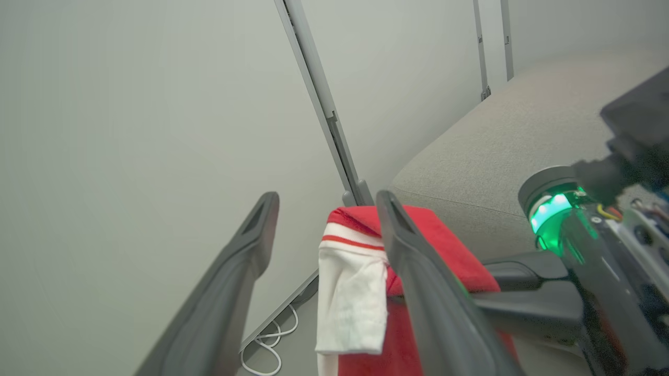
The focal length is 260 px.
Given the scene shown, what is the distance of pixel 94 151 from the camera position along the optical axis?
44.7 centimetres

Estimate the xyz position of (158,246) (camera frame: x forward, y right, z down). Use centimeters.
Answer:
(53.0, -37.3, 14.1)

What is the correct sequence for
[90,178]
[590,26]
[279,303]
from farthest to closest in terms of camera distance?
[590,26] > [279,303] > [90,178]

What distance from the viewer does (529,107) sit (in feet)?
2.059

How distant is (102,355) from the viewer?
484mm

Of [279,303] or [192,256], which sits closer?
[192,256]

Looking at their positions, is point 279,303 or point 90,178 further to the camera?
point 279,303

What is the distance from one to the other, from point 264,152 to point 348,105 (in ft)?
1.075

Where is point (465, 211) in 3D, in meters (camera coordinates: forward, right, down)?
(0.462, 0.239, 0.058)

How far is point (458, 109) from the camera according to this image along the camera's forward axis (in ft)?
4.223

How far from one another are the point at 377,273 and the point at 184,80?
22.93 inches

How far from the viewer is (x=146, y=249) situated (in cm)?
51.8

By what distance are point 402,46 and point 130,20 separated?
830 millimetres

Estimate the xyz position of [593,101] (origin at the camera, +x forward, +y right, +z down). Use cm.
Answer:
(54.6, 58.2, -17.7)

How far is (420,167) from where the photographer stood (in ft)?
1.987

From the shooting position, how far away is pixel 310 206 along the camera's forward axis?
776 millimetres

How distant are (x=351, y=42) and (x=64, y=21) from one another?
66.2 centimetres

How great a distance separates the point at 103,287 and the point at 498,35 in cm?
178.6

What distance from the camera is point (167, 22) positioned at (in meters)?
0.491

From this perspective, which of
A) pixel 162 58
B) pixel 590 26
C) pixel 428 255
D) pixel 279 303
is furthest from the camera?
pixel 590 26

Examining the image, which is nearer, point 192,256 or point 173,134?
point 173,134

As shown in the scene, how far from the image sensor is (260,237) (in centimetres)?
8.3

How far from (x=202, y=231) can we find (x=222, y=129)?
23.9 cm
